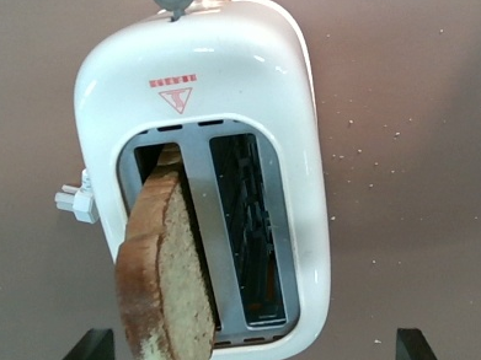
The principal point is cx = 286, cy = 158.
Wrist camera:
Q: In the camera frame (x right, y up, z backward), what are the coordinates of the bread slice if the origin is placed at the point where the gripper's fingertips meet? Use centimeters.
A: (-4.6, 0.6, -5.1)
